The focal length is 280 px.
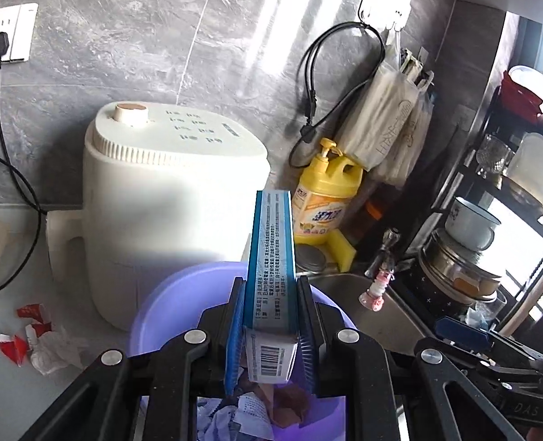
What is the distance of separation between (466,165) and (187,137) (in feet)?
1.87

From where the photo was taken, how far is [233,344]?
0.257 ft

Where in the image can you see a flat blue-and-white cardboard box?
[271, 268]

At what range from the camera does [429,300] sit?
52.6cm

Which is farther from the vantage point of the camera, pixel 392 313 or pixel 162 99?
pixel 392 313

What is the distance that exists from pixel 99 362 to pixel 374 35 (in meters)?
0.64

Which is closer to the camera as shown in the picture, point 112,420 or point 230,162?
point 112,420

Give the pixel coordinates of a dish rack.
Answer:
[540,196]

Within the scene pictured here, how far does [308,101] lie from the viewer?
0.48 meters

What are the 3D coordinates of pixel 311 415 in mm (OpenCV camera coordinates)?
(39, 190, 220)

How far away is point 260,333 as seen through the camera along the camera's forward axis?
9.9cm

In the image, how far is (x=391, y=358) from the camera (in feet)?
0.23

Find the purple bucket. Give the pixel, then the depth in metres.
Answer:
(162, 310), 0.204 metres

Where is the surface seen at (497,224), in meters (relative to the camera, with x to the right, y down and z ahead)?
(0.517, 0.011, 0.478)

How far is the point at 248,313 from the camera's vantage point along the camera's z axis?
0.342 ft

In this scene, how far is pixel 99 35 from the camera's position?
0.27 m

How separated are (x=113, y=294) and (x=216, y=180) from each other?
0.583 ft

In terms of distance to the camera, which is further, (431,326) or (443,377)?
(431,326)

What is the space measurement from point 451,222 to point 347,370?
634 mm

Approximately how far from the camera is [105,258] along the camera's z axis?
0.793ft

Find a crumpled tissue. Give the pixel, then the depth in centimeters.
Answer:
(53, 353), 22.6 centimeters

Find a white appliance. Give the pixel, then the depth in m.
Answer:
[175,206], 0.234 m
